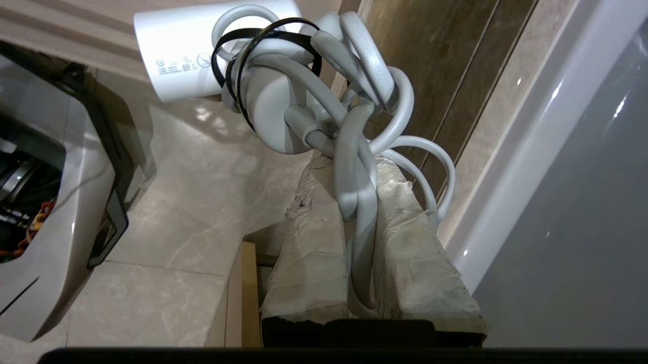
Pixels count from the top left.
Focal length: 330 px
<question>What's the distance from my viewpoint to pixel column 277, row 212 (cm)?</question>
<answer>104.5 centimetres.</answer>
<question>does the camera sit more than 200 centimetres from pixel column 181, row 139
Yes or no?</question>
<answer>No.</answer>
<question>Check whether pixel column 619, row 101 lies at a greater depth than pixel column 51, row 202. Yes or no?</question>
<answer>No.</answer>
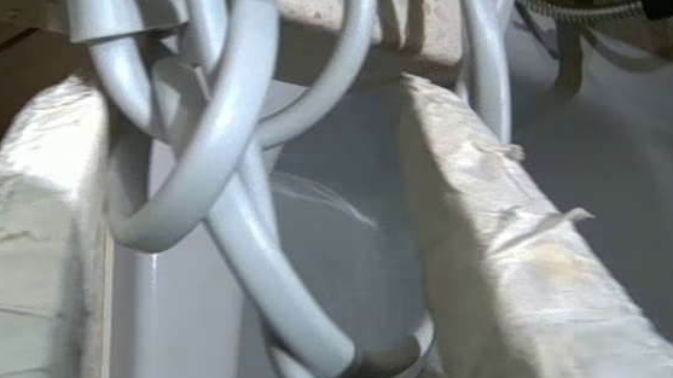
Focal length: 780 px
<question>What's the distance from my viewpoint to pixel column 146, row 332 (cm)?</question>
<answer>37.8 centimetres.</answer>
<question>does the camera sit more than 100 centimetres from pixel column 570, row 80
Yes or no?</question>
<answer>No.</answer>
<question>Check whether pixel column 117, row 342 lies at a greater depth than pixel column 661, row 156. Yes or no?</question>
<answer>No.</answer>
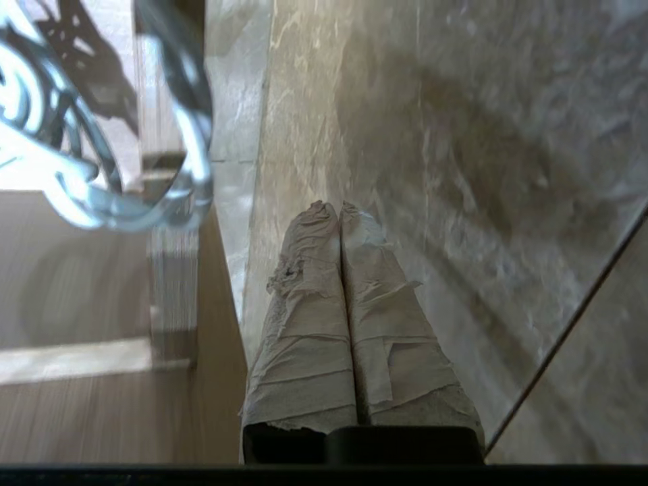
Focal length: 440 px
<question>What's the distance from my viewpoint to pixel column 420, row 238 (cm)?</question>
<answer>21.7 centimetres.</answer>
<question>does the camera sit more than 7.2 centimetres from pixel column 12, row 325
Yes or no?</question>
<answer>Yes.</answer>
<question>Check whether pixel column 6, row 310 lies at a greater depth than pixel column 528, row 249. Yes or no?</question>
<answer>Yes.</answer>
